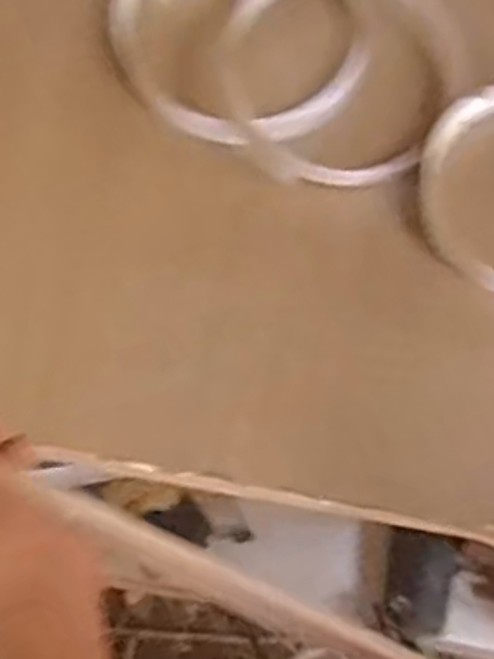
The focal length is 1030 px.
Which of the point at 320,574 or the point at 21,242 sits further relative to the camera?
the point at 320,574

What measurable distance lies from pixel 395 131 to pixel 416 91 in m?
0.026

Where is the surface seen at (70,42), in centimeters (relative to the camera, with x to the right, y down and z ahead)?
(-10.5, -17.2, 63.7)

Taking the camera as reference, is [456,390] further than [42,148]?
No

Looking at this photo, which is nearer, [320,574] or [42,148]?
[42,148]

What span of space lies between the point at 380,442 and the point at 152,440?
0.123 m

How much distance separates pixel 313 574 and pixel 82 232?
479 millimetres

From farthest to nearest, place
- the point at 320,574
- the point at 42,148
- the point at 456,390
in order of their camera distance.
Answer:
the point at 320,574, the point at 42,148, the point at 456,390

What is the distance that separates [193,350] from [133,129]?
140mm

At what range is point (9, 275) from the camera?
58.9 cm

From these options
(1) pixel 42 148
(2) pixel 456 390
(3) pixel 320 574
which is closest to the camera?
(2) pixel 456 390

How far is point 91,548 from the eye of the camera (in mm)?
418

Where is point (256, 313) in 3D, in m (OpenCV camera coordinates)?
(0.006, -0.009, 0.577)

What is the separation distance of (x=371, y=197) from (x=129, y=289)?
0.144 meters

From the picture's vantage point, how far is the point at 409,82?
1.981 ft

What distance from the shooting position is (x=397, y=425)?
560 mm

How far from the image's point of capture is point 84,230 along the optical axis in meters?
0.599

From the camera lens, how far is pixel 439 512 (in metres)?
0.551

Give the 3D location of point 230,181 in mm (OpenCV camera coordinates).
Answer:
(-9, -84, 595)

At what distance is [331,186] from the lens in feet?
1.903

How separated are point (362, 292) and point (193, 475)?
0.447ft

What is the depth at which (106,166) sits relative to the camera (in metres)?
0.611

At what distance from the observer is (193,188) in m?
0.599
